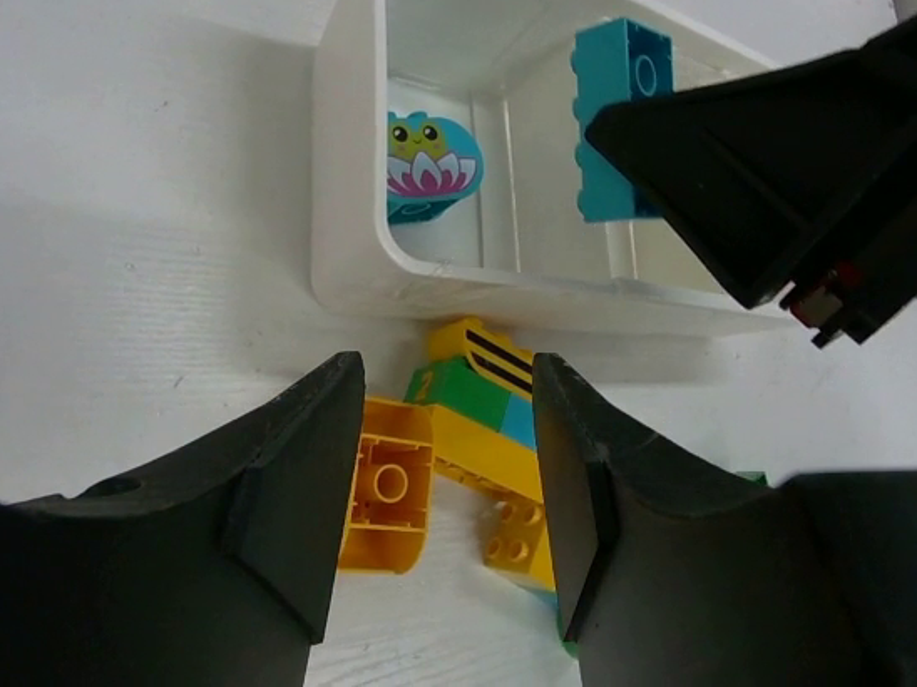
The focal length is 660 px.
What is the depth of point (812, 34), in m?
0.612
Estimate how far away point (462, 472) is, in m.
0.266
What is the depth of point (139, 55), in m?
0.256
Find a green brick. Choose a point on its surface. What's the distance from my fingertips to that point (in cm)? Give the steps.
Where the fingertips would meet: pixel (456, 366), depth ≈ 14.9 cm
Green brick: pixel (447, 385), depth ≈ 26.4 cm
Forward = object depth − fingertip depth = 26.4 − 14.9 = 11.5 cm
Right of the fingertips ≈ -0.8 cm
Down from the fingertips ≈ 2.0 cm
Distance = √(forward² + right² + down²) = √(11.5² + (-0.8)² + 2.0²) = 11.7 cm
